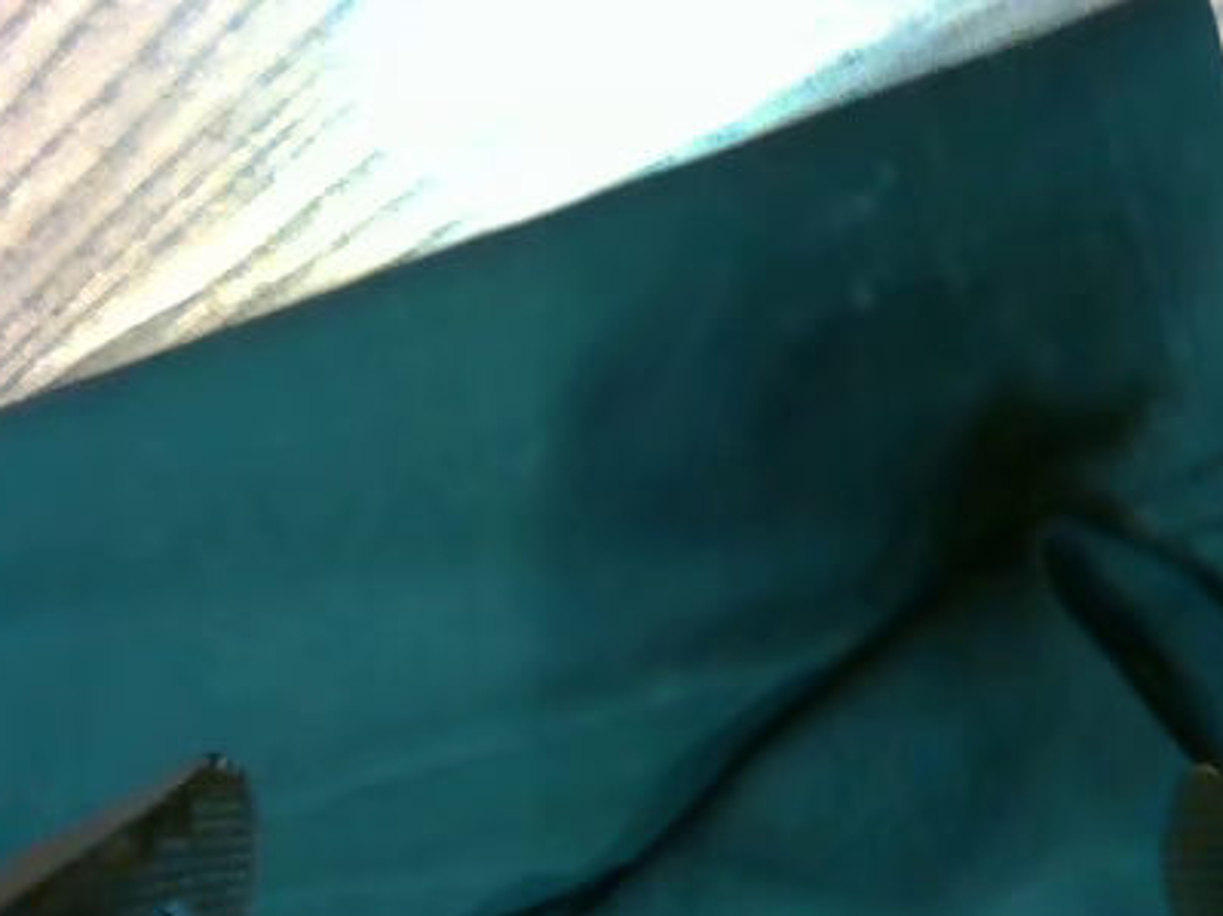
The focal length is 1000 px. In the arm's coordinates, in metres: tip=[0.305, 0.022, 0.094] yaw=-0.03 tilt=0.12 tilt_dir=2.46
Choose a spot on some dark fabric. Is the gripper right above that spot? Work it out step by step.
Dark fabric: pixel (712, 562)
Going straight down, the gripper lands at: (762, 445)
Error right in the picture: about -0.010 m
Error up in the picture: about -0.025 m
Picture right, in the arm's axes = (cos(yaw), sin(yaw)) = (cos(-0.03), sin(-0.03)) = (1.000, -0.030)
Picture up, in the arm's axes = (-sin(yaw), cos(yaw)) = (0.030, 1.000)
Move = error right * picture right + error up * picture up = -0.010 * (1.000, -0.030) + (-0.025) * (0.030, 1.000) = (-0.011, -0.025) m
New position = tip + move = (0.305, 0.022) + (-0.011, -0.025) = (0.294, -0.003) m
Length of the move = sqrt((-0.011)^2 + (-0.025)^2) = 0.027 m
Lined up (within 0.02 m)? 0.027 >= 0.02, so no
